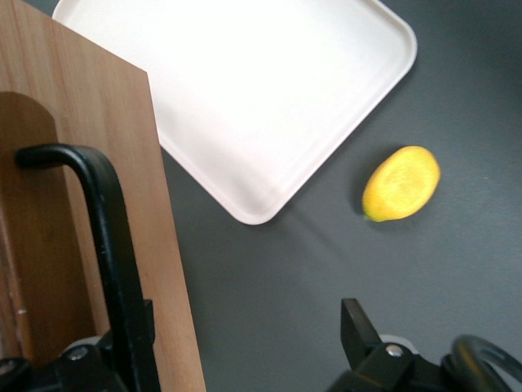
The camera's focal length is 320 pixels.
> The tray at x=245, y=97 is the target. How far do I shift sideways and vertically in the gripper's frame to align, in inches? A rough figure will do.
left by 1, up by 5
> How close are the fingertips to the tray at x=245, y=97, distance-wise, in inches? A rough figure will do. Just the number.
11
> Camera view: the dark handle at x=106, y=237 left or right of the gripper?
left
